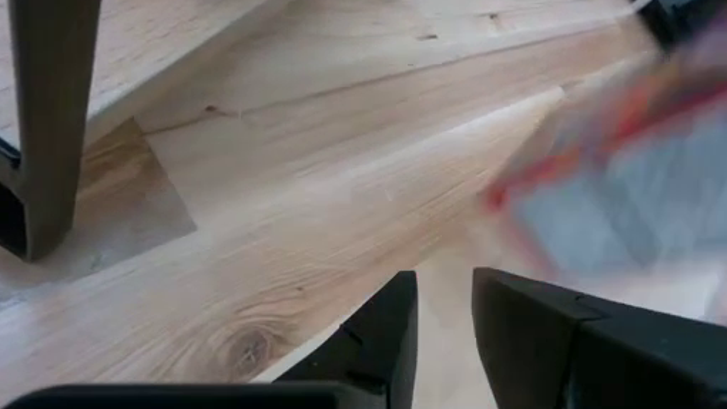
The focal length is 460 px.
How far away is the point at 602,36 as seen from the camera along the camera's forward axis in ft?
1.530

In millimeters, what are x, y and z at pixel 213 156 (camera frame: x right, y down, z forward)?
(-50, -16, 160)

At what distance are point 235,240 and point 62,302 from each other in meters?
0.049

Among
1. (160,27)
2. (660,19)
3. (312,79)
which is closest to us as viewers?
(160,27)

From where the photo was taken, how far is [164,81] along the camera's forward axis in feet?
0.353

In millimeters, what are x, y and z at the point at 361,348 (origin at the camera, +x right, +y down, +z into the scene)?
(0, 21, 66)

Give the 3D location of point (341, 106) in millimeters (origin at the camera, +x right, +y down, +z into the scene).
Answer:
(-9, -44, 209)

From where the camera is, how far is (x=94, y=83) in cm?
9.5

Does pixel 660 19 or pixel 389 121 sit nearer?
pixel 389 121

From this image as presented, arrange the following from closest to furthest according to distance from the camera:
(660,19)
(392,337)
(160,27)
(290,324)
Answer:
(392,337) < (160,27) < (290,324) < (660,19)

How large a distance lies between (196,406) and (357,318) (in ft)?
0.138

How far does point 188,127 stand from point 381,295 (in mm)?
105

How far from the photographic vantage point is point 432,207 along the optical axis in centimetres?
21.5

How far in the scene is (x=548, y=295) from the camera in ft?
0.251

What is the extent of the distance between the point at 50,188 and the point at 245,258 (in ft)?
0.222

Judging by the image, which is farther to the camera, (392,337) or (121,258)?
(121,258)

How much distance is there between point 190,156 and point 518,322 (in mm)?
121

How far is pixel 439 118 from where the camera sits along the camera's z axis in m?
0.251

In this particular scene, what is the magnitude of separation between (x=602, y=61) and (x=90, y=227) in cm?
46.9

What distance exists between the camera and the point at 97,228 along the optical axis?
13.0cm

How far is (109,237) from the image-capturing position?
0.427 feet

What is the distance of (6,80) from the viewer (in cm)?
8.8

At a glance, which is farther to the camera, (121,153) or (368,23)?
(368,23)
